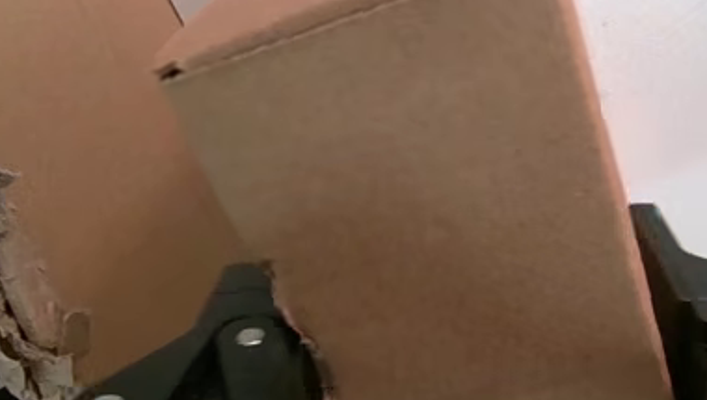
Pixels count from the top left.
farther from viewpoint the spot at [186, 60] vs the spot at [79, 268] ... the spot at [79, 268]
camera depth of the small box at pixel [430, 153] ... 4.2 inches
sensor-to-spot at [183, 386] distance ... 4.7 inches
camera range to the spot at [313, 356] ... 4.9 inches
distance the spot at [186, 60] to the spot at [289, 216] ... 1.0 inches
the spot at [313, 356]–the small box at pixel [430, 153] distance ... 1.5 inches
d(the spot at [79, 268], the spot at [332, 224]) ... 4.3 inches
